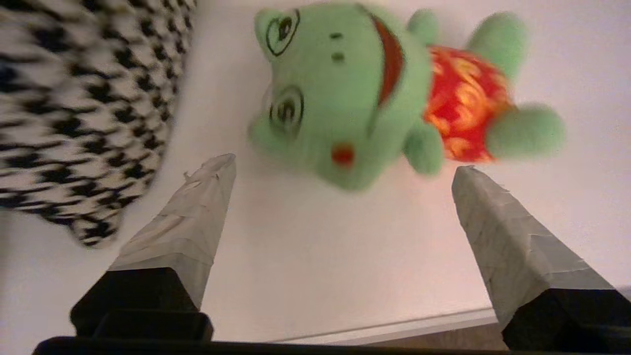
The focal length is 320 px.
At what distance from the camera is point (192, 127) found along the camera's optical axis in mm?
236

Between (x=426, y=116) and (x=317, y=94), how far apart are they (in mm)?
69

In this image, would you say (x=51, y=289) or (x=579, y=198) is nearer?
(x=51, y=289)

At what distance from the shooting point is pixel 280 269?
214 millimetres

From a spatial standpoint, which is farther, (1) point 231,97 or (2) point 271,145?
(1) point 231,97

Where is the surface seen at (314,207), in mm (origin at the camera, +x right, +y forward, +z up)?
(-2, 228, -18)

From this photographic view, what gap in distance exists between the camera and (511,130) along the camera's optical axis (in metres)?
0.181

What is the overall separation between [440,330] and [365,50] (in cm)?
18.3

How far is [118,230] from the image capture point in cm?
21.0

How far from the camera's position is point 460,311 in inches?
8.54

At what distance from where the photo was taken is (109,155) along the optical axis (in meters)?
0.170

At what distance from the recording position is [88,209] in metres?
0.179

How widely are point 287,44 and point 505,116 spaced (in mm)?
137

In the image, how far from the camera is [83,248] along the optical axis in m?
0.206

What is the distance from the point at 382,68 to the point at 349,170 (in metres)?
0.058

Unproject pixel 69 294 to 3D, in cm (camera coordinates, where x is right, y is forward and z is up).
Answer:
(-15.4, 19.8, -7.0)
